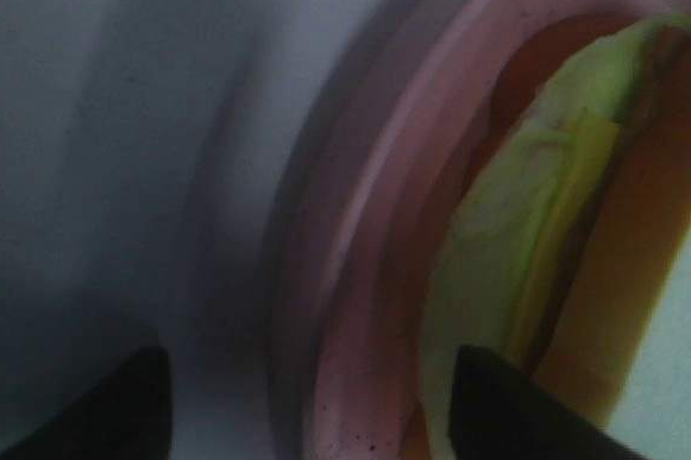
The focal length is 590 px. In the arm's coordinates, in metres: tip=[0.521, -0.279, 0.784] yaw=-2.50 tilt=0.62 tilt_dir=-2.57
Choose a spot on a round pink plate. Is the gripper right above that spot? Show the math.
Round pink plate: at (340, 333)
Going straight down, the gripper lands at: (273, 357)
Offset right in the image: about 0.023 m
Offset up in the image: about -0.004 m
Image right, in the arm's axes = (cos(yaw), sin(yaw)) = (cos(-2.50), sin(-2.50)) = (-0.801, -0.598)
Image up, in the arm's axes = (-sin(yaw), cos(yaw)) = (0.598, -0.801)
Move = offset right * image right + offset up * image up = 0.023 * (-0.801, -0.598) + (-0.004) * (0.598, -0.801) = (-0.021, -0.011) m
Goal = tip + move = (0.521, -0.279) + (-0.021, -0.011) = (0.500, -0.290) m
Distance to move = sqrt((-0.021)^2 + (-0.011)^2) = 0.024 m
Lined up (within 0.02 m)? 0.024 >= 0.02, so no
